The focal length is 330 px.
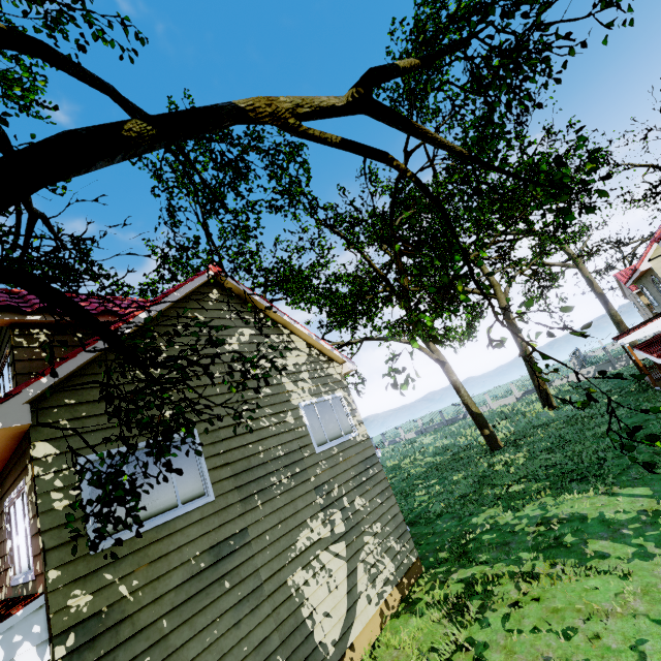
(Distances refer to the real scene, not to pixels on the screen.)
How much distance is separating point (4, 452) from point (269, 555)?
16.3ft

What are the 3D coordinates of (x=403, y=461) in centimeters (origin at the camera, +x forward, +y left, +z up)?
(2919, -643, -1154)

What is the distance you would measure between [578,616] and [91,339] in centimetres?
989

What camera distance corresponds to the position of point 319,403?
9789 millimetres

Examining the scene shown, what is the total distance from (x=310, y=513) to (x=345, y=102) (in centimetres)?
792

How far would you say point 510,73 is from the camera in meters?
3.61

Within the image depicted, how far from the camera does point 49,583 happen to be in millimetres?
4359

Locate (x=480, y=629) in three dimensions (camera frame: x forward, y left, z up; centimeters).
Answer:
(634, -288, -574)

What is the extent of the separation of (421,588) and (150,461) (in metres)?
7.58

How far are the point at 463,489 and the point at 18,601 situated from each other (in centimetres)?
1481

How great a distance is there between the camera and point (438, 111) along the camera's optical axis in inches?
851

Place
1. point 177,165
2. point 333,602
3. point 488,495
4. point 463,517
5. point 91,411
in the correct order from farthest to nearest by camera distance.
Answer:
point 177,165, point 488,495, point 463,517, point 333,602, point 91,411

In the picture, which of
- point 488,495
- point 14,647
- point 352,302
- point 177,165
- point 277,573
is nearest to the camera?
point 14,647

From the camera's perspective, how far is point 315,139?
240 centimetres

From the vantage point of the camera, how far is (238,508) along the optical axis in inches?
259

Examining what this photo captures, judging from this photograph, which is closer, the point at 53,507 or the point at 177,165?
the point at 53,507

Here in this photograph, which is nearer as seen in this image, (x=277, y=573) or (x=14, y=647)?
(x=14, y=647)

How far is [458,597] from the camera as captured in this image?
7.59 meters

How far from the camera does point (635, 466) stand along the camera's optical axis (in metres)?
10.4

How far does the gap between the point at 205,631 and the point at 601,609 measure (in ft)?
21.8

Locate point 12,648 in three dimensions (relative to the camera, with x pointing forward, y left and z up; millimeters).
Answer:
(3928, 3774, -3774)

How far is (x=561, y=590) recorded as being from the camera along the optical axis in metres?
6.48

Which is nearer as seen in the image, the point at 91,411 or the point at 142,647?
the point at 142,647
